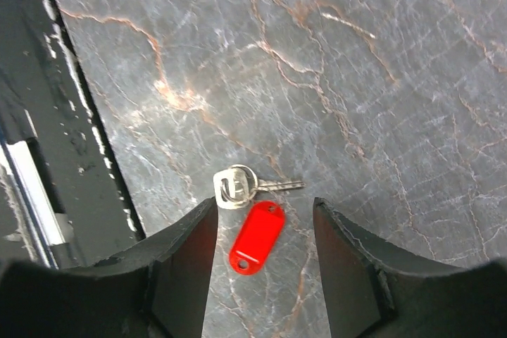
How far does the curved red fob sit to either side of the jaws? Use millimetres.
Left by 4mm
